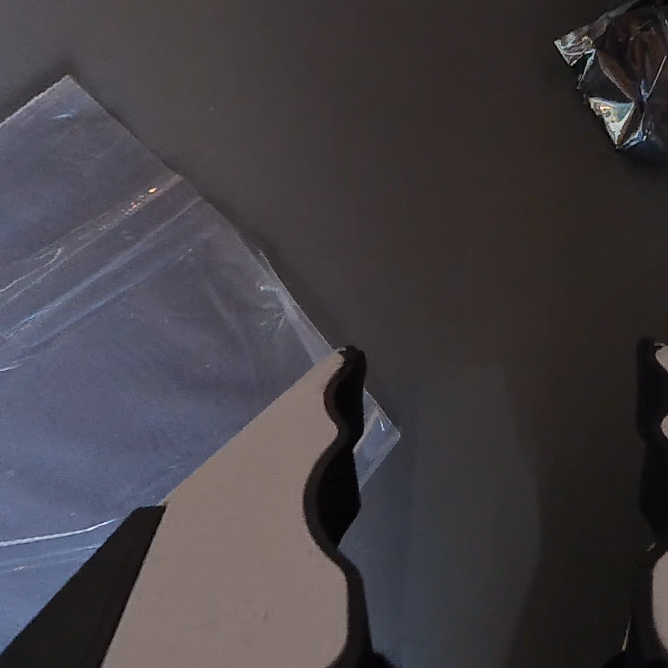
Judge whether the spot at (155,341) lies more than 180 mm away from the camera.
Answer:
yes
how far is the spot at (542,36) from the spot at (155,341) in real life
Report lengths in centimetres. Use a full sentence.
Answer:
Between the spot at (155,341) and the spot at (542,36), the distance is 20.6 cm.
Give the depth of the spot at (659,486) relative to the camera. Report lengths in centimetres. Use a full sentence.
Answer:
In this image, the depth of the spot at (659,486) is roughly 9.7 cm.
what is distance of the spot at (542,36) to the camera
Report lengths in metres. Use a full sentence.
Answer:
The camera sees the spot at (542,36) at a depth of 0.310 m.
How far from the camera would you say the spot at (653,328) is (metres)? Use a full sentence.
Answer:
Along the camera's viewing axis, the spot at (653,328) is 0.293 m out.
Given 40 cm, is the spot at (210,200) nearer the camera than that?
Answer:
yes
